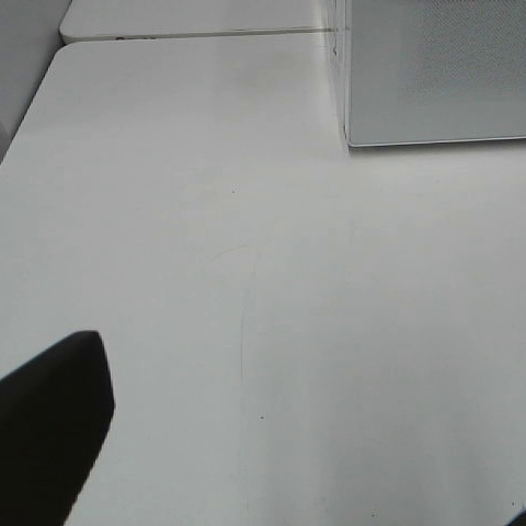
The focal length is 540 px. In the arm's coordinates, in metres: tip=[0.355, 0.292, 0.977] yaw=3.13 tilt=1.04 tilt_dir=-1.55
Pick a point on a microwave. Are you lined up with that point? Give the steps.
Microwave: at (429, 70)
Going straight down, the gripper lands: below the picture
Gap right in the picture ~ 0.085 m
Gap up in the picture ~ 0.349 m
Picture right, in the arm's axes = (cos(yaw), sin(yaw)) = (cos(3.13), sin(3.13)) = (-1.000, 0.012)
Picture up, in the arm's axes = (-sin(yaw), cos(yaw)) = (-0.012, -1.000)
Move = gap right * picture right + gap up * picture up = 0.085 * (-1.000, 0.012) + 0.349 * (-0.012, -1.000) = (-0.089, -0.348) m
Goal = tip + move = (0.355, 0.292) + (-0.089, -0.348) = (0.266, -0.056) m
Distance to move = sqrt((-0.089)**2 + (-0.348)**2) = 0.359 m
Lined up (within 0.02 m)? 0.359 >= 0.02, so no
